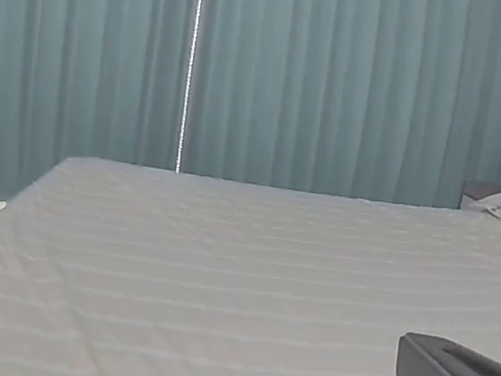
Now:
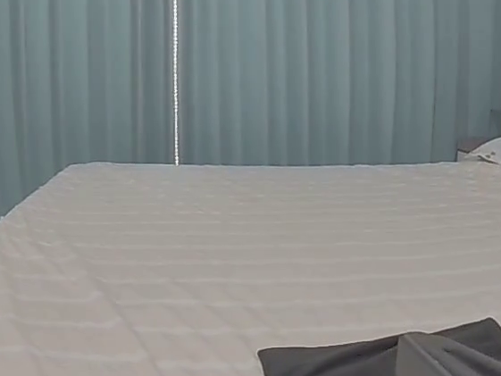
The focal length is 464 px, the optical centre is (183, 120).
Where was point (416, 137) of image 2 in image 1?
[423, 175]
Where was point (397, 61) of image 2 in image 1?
[417, 95]
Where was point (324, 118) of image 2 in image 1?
[334, 141]
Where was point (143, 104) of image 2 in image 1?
[152, 101]
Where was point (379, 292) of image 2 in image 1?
[363, 368]
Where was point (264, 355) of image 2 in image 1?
out of view
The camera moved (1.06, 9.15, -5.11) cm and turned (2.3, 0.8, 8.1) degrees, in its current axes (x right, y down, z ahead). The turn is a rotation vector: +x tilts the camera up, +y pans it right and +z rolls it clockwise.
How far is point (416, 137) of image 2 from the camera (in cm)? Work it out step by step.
Same point in image 1: (423, 175)
Lens distortion: too large to triangulate
Depth ≈ 200.2 cm
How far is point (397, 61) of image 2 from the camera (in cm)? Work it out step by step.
Same point in image 1: (417, 95)
Lens distortion: too large to triangulate
Depth ≈ 197.0 cm
